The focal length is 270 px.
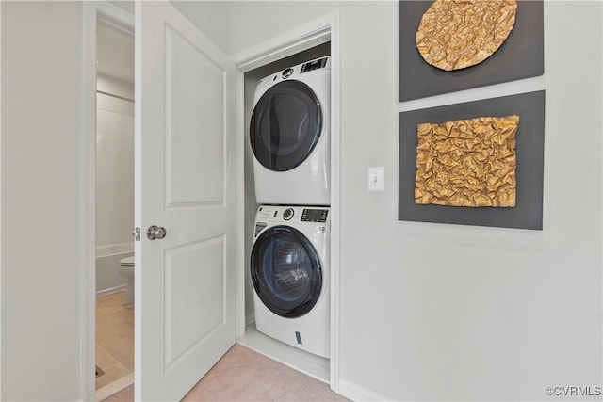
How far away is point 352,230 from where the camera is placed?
1.32 m

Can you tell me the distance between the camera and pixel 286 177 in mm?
1712

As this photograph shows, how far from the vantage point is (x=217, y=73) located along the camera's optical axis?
1.60m

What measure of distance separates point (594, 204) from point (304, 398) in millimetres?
1430

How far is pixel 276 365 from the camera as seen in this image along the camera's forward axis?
5.28 ft

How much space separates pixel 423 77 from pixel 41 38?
5.26 ft

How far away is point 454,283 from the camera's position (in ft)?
3.49

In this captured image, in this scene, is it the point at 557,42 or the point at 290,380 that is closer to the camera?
the point at 557,42

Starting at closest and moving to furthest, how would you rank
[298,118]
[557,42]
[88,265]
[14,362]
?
[557,42], [14,362], [88,265], [298,118]

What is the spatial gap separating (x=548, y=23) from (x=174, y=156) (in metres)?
1.51

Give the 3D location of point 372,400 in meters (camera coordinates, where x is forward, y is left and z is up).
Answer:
(1.27, -0.34, -0.95)

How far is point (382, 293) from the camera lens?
124cm

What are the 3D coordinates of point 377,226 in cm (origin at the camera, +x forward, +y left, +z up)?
(125, -35, -12)

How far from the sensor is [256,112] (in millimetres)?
1841

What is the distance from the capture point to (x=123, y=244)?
3.14 metres

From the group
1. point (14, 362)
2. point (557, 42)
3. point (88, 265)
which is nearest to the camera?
point (557, 42)

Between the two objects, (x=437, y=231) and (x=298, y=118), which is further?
(x=298, y=118)

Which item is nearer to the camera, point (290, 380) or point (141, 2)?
point (141, 2)

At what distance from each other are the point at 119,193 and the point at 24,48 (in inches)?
92.2

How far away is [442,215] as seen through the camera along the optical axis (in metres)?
1.08

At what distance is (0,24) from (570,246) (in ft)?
7.04

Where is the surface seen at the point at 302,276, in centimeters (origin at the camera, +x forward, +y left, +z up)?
(165, -1, -46)

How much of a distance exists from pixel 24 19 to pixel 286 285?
175 centimetres
